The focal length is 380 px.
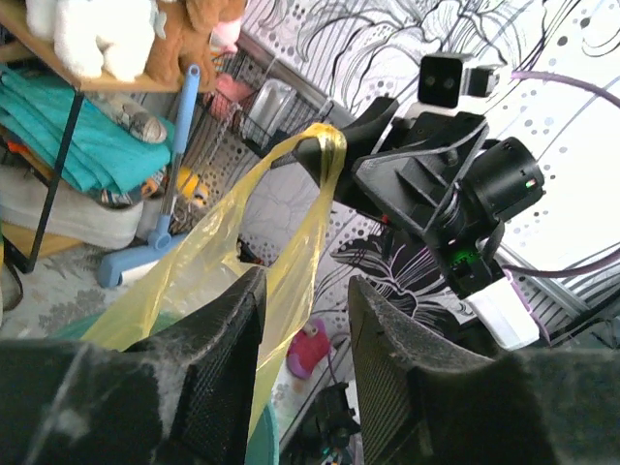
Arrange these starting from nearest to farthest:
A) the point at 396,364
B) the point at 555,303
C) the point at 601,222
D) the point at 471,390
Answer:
the point at 471,390, the point at 396,364, the point at 601,222, the point at 555,303

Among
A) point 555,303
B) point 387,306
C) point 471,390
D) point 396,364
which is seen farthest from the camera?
point 555,303

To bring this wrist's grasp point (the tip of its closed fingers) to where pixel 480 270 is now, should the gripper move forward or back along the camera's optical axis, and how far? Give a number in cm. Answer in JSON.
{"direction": "forward", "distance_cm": 17.4}

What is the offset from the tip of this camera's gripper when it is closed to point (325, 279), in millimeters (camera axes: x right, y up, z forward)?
(42, -89, 831)

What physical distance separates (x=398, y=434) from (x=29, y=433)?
57mm

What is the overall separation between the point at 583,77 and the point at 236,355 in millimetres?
782

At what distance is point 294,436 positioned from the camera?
0.70m

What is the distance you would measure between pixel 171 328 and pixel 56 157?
1.890 feet

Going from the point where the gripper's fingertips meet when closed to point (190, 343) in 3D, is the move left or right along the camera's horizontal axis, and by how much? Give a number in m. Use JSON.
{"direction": "left", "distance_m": 0.022}

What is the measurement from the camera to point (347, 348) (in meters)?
0.98

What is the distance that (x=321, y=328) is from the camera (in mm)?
954

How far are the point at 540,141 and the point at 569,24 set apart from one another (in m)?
0.19

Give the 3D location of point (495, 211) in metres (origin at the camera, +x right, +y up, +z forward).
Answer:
(0.148, 0.022, 0.299)

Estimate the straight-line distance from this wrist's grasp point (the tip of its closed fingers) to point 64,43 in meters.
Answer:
0.51

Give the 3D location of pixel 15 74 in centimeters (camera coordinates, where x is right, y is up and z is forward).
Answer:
(-43.8, 24.6, 55.6)

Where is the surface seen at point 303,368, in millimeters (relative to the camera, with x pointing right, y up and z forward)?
(-12, -285, 827)

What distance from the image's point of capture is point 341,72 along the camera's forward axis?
0.81 metres

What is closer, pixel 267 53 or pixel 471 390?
pixel 471 390

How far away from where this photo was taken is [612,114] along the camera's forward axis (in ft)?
2.06

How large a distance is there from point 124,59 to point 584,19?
72.1 centimetres

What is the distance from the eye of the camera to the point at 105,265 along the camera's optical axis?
2.297ft

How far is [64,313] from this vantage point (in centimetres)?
63.4

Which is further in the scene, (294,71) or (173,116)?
(294,71)

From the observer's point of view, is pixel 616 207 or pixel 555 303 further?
pixel 555 303

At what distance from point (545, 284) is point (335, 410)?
49.0 centimetres

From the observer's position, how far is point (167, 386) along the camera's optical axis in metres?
0.05

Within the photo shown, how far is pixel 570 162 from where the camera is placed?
0.67 m
